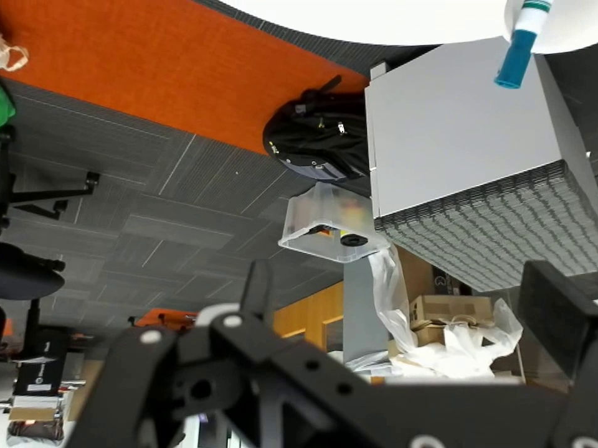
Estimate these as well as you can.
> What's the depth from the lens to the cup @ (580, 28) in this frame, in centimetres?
29.8
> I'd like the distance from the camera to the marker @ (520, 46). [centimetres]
29.2
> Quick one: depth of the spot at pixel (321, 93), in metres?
1.585
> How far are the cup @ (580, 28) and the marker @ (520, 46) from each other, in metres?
0.046
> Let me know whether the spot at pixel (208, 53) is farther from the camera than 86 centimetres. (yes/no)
yes
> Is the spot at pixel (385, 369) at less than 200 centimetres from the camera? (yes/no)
no
